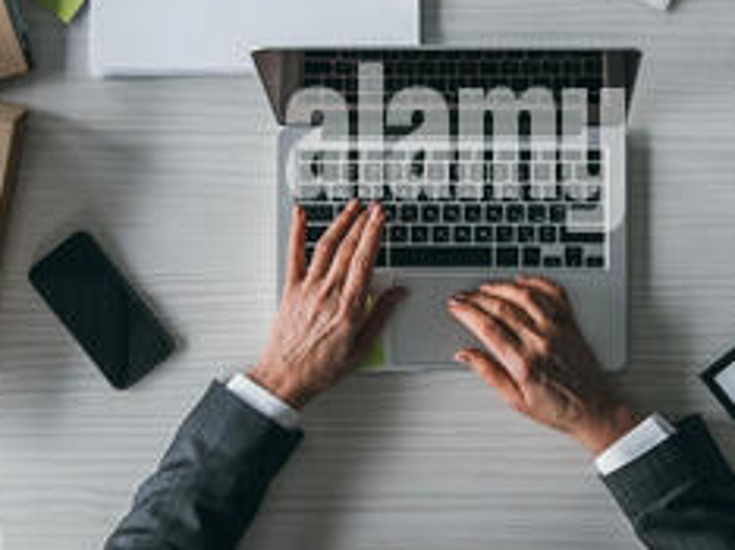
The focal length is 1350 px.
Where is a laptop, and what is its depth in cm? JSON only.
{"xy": [463, 174], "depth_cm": 119.1}
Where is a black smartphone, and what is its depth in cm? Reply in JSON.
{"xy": [102, 309], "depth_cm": 120.2}
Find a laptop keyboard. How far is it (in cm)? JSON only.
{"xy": [466, 202], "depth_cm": 119.6}
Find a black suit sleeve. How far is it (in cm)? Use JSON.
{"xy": [190, 513], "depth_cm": 115.2}
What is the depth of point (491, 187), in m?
1.191
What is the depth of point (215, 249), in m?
1.224
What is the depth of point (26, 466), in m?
1.206
